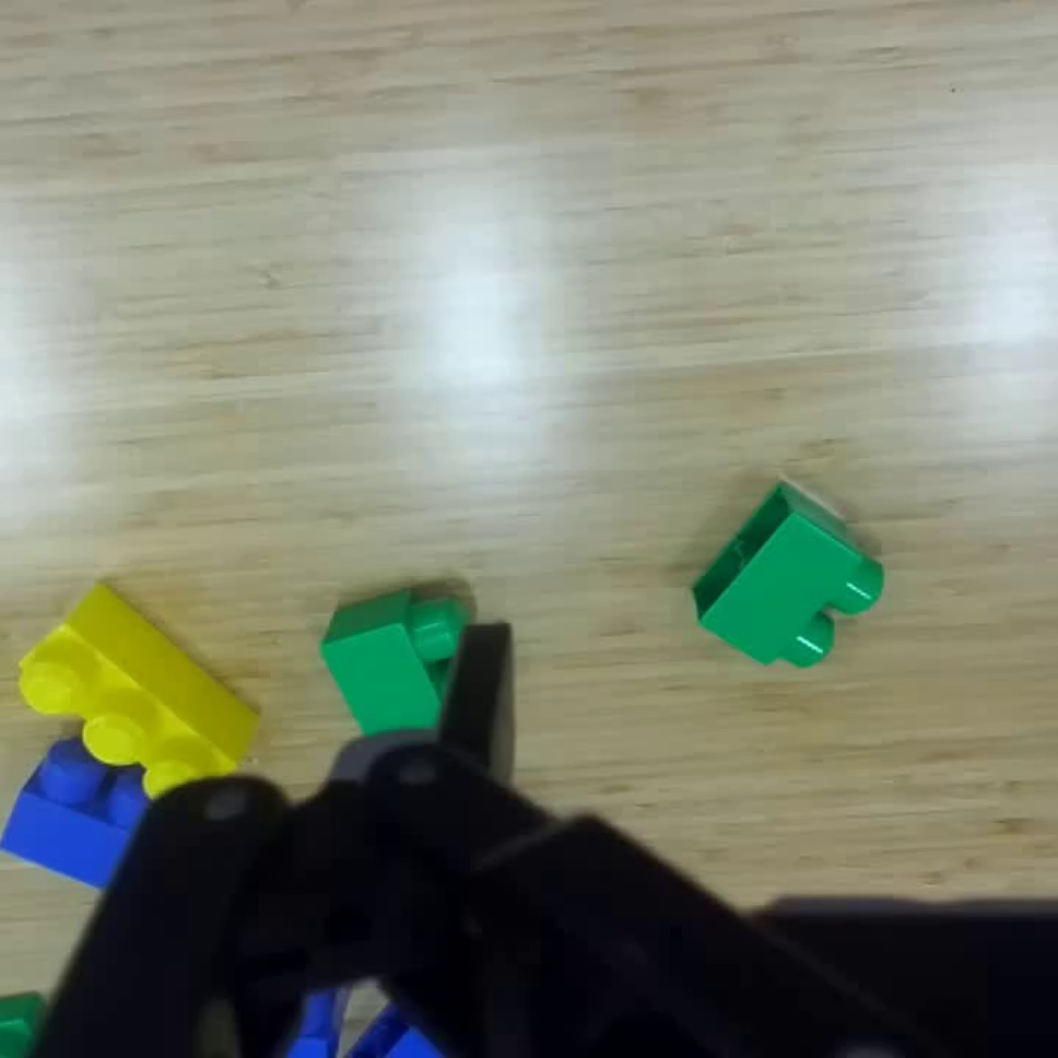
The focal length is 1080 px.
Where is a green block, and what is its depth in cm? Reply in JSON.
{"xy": [791, 570], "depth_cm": 43.5}
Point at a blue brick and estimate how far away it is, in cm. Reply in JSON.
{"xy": [78, 805], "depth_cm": 48.5}
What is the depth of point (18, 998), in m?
0.567
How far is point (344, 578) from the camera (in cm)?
47.6
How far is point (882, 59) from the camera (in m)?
0.380
